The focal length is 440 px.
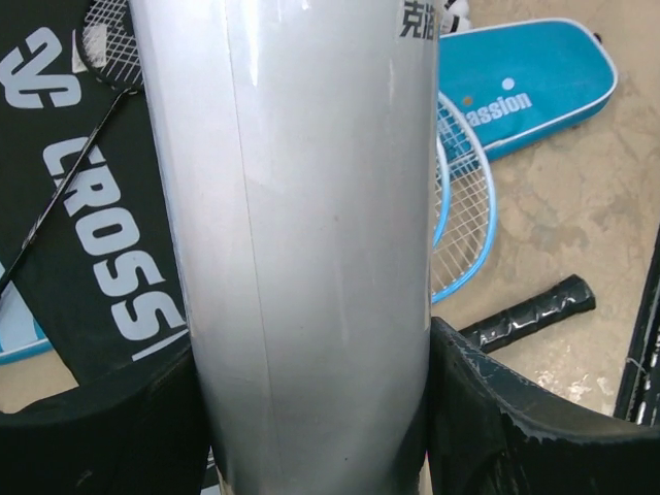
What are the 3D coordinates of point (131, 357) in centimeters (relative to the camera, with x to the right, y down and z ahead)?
(-15.5, 8.6, 35.5)

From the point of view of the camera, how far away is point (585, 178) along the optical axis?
1.242ft

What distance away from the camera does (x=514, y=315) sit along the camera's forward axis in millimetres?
324

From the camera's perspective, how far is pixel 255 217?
7.7 cm

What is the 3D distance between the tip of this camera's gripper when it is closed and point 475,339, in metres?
0.21

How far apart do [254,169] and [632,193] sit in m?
0.41

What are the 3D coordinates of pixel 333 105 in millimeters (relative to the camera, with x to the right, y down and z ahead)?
(1, -23, 72)

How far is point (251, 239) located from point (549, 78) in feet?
1.31

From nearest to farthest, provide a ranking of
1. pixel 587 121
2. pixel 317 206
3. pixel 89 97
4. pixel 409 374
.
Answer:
pixel 317 206, pixel 409 374, pixel 587 121, pixel 89 97

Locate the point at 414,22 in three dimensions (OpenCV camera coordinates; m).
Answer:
(0.014, -0.038, 0.075)

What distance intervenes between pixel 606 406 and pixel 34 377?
448mm

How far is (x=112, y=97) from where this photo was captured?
432 mm

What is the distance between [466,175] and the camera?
14.96 inches

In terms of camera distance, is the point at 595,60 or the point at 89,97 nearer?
the point at 595,60

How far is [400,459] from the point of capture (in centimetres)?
10.2

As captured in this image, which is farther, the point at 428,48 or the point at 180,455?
the point at 180,455

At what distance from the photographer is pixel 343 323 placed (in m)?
0.08

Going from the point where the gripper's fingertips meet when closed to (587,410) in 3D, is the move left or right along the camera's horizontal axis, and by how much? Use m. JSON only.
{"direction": "right", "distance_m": 0.046}

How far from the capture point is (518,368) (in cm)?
33.0

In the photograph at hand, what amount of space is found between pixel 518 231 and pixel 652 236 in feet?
0.37

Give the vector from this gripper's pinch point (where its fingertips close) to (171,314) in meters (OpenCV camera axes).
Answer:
(-0.127, 0.027, 0.212)

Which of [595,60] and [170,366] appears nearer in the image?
[170,366]

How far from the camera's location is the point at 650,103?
39.8cm

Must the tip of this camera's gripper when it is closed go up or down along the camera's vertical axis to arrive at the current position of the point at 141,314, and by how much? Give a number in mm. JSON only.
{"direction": "down", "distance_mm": 27}

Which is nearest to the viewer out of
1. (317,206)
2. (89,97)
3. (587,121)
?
(317,206)

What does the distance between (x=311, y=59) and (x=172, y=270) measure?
33.2 centimetres
